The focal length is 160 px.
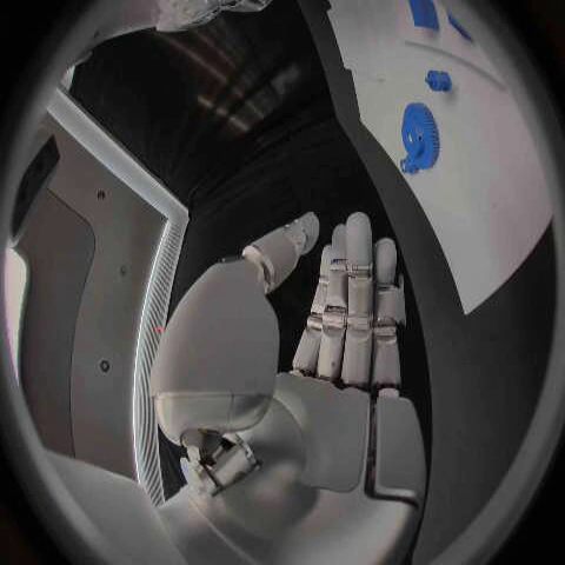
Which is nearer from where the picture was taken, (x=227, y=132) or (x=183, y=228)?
(x=227, y=132)

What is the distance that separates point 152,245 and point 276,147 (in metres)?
1.40

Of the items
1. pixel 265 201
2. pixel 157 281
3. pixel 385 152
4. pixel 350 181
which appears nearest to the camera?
pixel 385 152

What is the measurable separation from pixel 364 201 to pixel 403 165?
1.736ft

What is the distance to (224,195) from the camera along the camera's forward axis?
4.209ft

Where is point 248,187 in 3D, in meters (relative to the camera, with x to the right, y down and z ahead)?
(-0.268, -0.572, 1.104)

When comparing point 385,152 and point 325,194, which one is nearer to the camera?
point 385,152

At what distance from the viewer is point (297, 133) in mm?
1001

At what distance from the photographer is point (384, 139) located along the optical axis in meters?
0.21

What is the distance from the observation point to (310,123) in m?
0.92

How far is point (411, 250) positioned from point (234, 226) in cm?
104.3

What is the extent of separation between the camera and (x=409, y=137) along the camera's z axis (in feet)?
0.37

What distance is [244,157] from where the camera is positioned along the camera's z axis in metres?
1.17

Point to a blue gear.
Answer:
[419, 134]

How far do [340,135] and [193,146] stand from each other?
116.8cm

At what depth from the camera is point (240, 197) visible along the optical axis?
1.12 metres

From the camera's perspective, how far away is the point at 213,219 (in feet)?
4.14

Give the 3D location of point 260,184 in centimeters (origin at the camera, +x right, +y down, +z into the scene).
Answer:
(-16.9, -55.6, 103.8)
